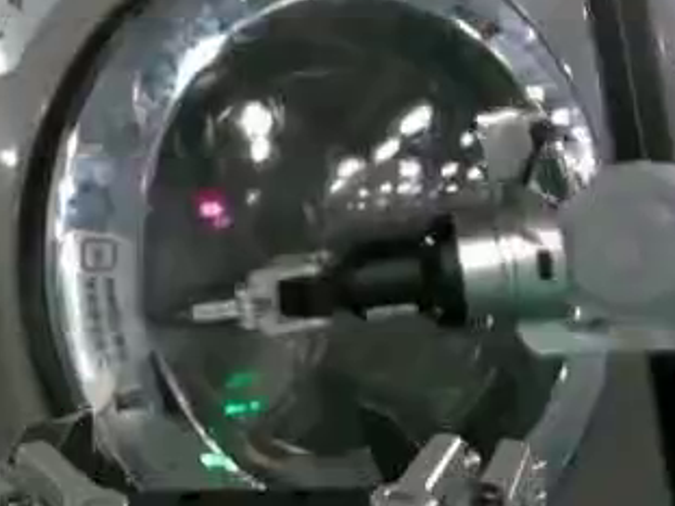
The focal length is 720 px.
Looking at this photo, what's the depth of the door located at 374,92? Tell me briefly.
The distance between the lens and the door located at 374,92 is 677 mm.
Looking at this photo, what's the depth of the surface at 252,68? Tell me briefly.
The distance between the lens and the surface at 252,68 is 613 mm.
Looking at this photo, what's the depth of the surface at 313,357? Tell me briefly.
The distance between the lens and the surface at 313,357 is 626 mm.
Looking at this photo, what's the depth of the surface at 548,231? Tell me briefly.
The distance between the lens and the surface at 548,231 is 504 mm.
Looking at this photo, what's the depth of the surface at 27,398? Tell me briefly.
The distance between the lens and the surface at 27,398 is 508 mm.
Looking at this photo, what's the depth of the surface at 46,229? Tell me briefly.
The distance between the lens and the surface at 46,229 is 507 mm.
